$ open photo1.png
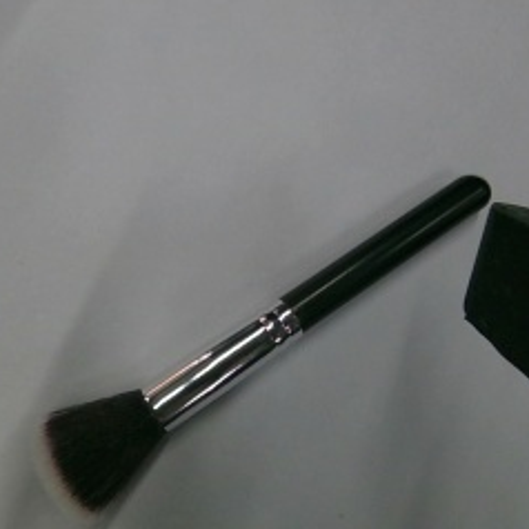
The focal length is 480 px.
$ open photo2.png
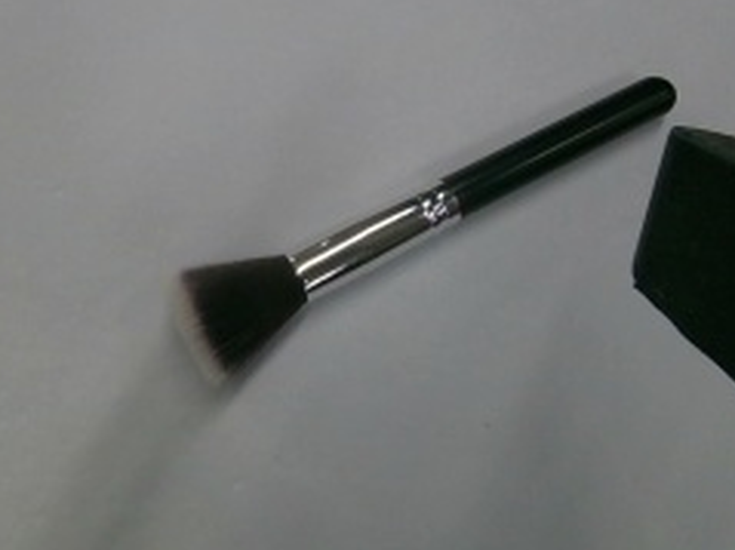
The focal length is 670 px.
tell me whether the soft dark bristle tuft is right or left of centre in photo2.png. Left
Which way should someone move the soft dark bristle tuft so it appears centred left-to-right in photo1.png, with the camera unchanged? Right
